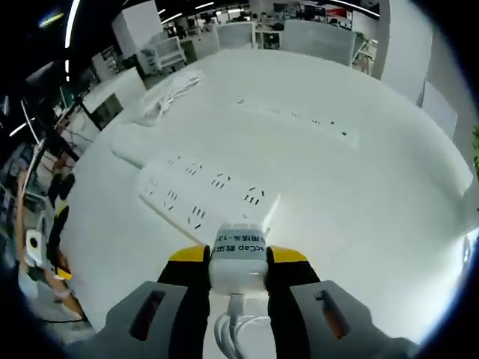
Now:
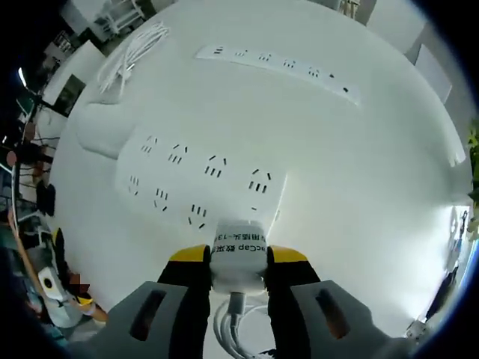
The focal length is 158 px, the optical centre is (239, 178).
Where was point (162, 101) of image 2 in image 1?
[189, 133]
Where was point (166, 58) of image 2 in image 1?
[199, 100]
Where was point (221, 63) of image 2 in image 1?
[241, 110]
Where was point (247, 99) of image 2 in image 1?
[255, 140]
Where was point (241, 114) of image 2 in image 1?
[248, 151]
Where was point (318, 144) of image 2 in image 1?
[311, 179]
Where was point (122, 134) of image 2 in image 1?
[151, 151]
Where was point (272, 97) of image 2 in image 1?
[276, 140]
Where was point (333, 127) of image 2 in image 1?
[327, 165]
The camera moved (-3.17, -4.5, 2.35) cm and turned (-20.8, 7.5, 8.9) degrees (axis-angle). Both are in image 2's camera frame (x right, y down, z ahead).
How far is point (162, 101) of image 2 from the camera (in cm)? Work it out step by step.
Same point in image 1: (189, 133)
Lens distortion: too large to triangulate
Depth ~ 20.8 cm
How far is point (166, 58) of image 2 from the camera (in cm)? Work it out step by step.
Same point in image 1: (199, 100)
Lens distortion: too large to triangulate
Depth ~ 22.8 cm
